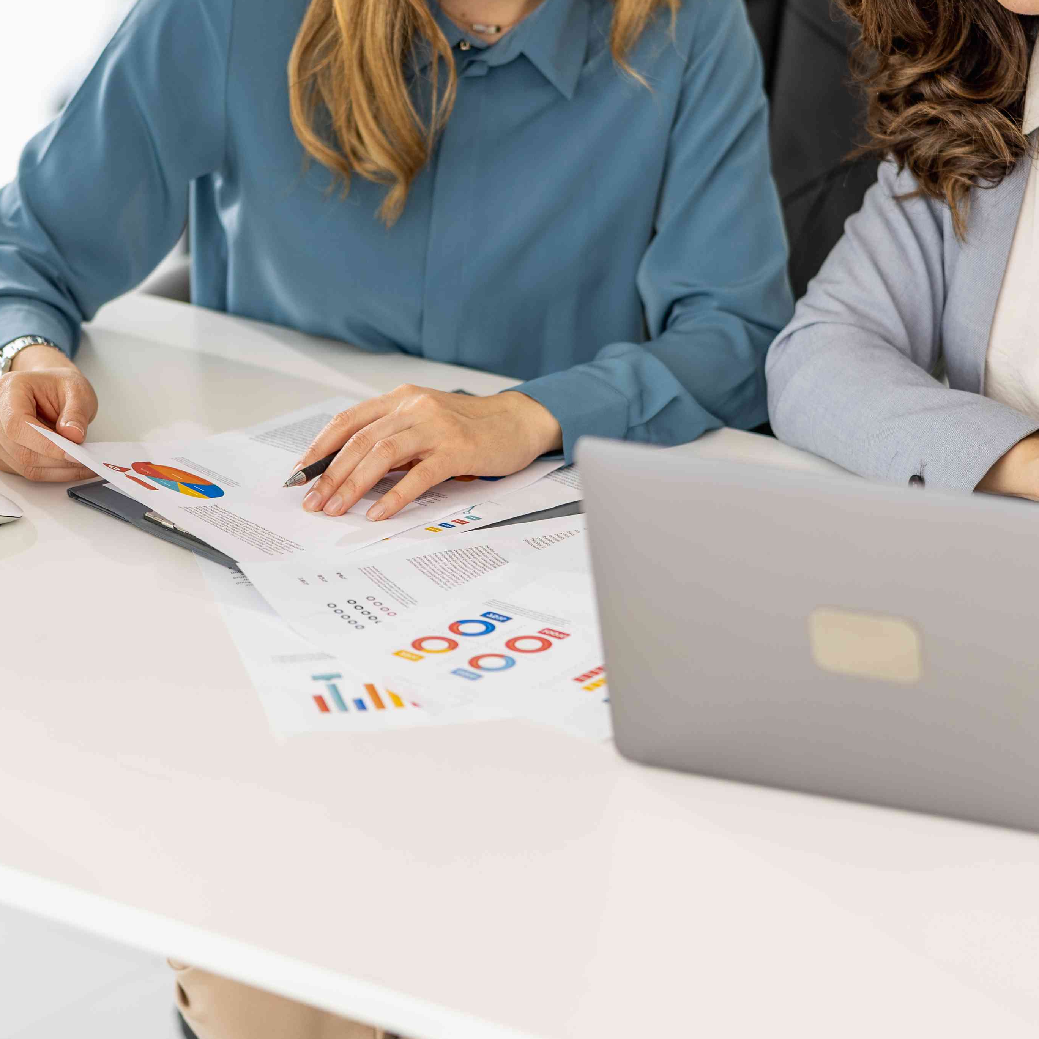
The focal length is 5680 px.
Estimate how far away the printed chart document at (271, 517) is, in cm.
421.7
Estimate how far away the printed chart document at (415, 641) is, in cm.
404.5
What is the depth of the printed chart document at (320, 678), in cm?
395.6
